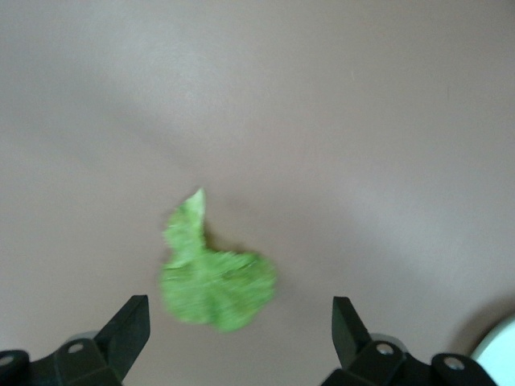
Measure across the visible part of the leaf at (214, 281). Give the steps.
True size ~ 14.8 cm
Opposite edges: (166, 229), (251, 320)
Size in pixels = sqrt((251 - 166)**2 + (320 - 229)**2) = 125 px
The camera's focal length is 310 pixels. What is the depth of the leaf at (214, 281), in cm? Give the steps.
Distance = focal length * true size / size in pixels = 310 * 14.8 / 125 = 36.7 cm
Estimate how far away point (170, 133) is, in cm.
33.5
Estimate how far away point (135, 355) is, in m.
0.14
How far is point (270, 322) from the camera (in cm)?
37.8
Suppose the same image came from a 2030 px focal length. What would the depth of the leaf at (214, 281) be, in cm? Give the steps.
Distance = focal length * true size / size in pixels = 2030 * 14.8 / 125 = 240.4 cm
